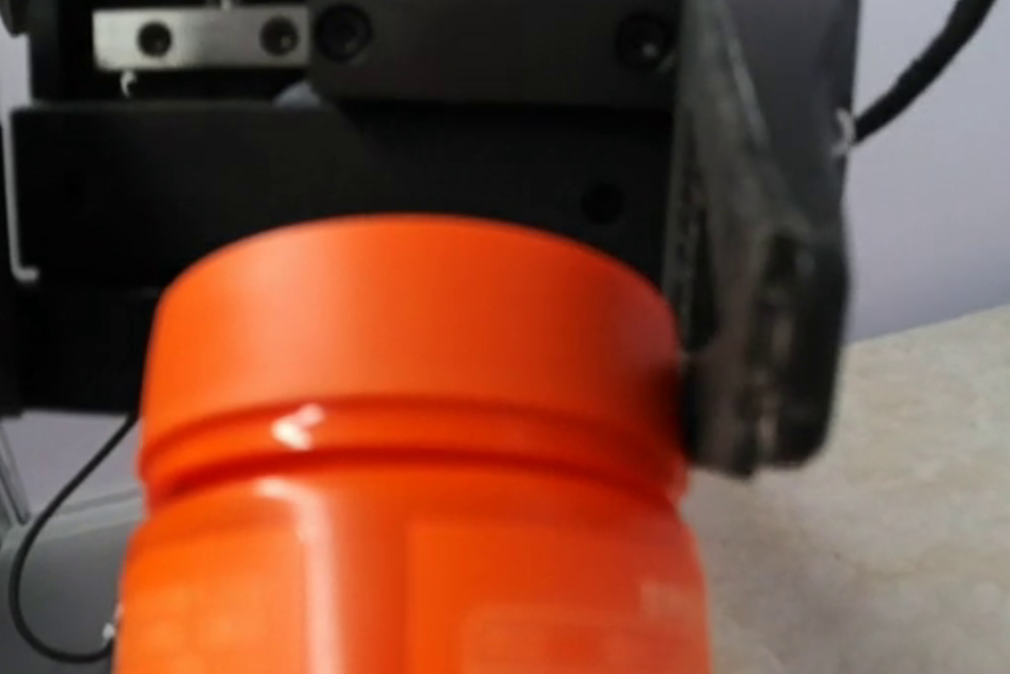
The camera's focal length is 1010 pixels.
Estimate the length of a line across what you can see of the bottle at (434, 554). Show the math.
True size: about 4.4 cm
Edge pixels: (129, 554), (694, 554)
Size in the image = 694 - 129 = 565 px
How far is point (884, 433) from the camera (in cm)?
60.3
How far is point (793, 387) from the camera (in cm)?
6.3
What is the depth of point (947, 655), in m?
0.413
